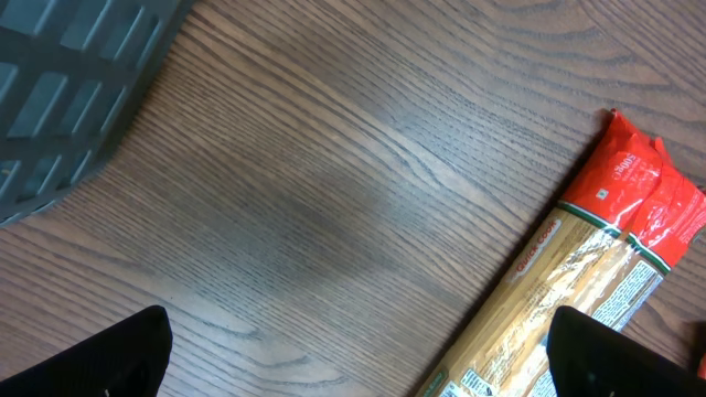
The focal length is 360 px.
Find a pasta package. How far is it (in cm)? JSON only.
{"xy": [601, 253], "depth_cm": 21.9}
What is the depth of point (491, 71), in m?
0.226
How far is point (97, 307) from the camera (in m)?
0.234
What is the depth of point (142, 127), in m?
0.219
